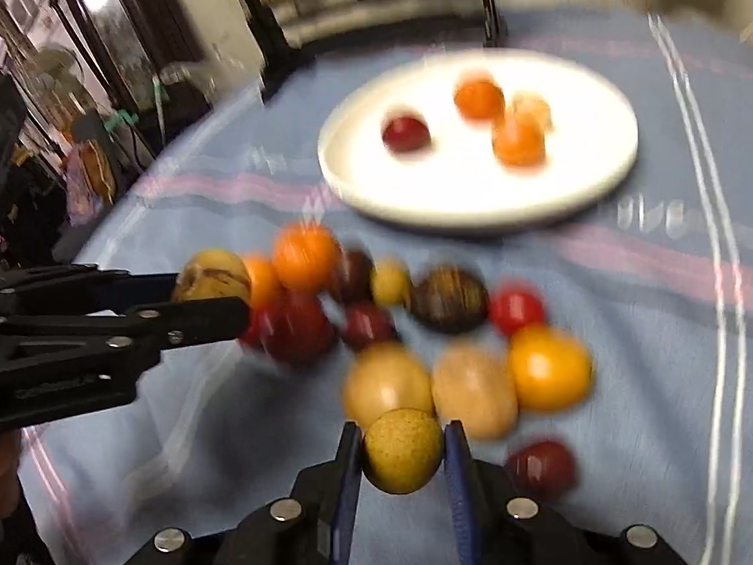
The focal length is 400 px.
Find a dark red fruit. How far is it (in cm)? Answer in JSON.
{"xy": [541, 466], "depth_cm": 15.1}
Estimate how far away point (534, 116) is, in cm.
26.3
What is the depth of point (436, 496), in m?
0.173
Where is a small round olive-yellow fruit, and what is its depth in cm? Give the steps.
Location: (404, 440)
Opposite edges: (403, 409), (403, 494)
Apparent size = 494 - 409 = 85 px
Real size ~ 2.5 cm
Depth = focal length * real size / apparent size = 400 * 2.5 / 85 = 11.8 cm
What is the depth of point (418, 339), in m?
0.223
